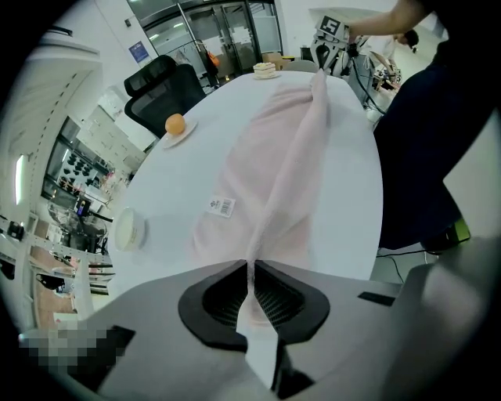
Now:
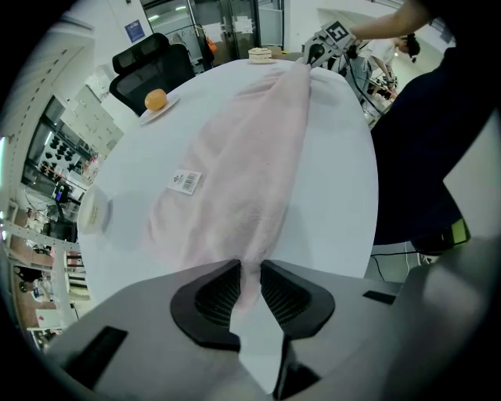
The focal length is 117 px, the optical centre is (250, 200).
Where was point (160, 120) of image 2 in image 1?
[183, 144]
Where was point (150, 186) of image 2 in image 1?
[188, 210]
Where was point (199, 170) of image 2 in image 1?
[233, 197]
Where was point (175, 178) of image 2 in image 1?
[212, 203]
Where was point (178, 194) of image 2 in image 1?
[217, 217]
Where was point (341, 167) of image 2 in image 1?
[353, 186]
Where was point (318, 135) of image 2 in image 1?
[332, 155]
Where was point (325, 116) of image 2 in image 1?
[336, 133]
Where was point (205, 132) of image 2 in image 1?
[232, 159]
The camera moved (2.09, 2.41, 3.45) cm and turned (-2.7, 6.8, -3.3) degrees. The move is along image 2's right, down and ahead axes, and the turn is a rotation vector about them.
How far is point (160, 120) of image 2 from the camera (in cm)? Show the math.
Same point in image 1: (183, 144)
Lens distortion: too large to triangulate
Depth ~ 23.5 cm
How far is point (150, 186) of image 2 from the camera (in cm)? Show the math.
Same point in image 1: (188, 210)
Lens distortion: too large to triangulate
Depth ~ 15.7 cm
